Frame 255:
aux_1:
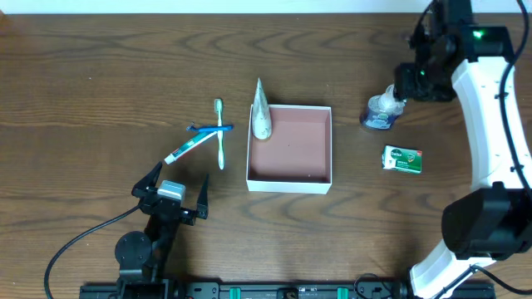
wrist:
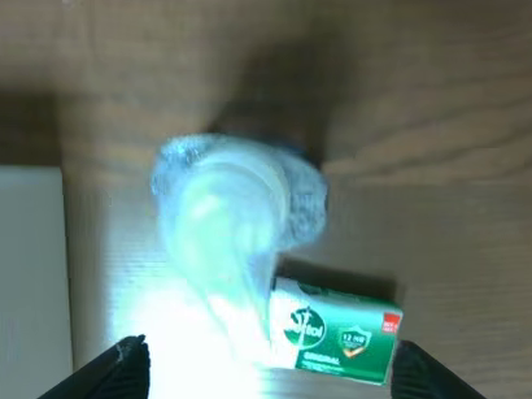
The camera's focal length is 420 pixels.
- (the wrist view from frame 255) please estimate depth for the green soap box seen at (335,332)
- Estimated at 0.276m.
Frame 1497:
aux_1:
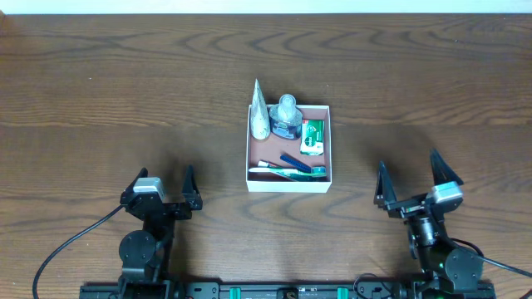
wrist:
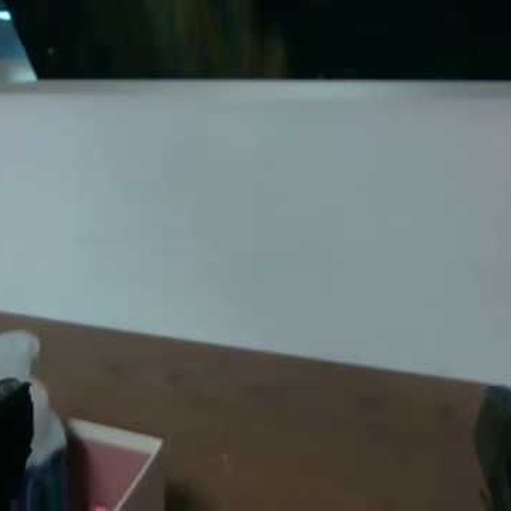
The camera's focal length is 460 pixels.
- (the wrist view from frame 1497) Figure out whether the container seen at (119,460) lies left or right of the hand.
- Easy: left.
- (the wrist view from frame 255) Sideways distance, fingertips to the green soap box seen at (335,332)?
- That's 0.044m to the right.
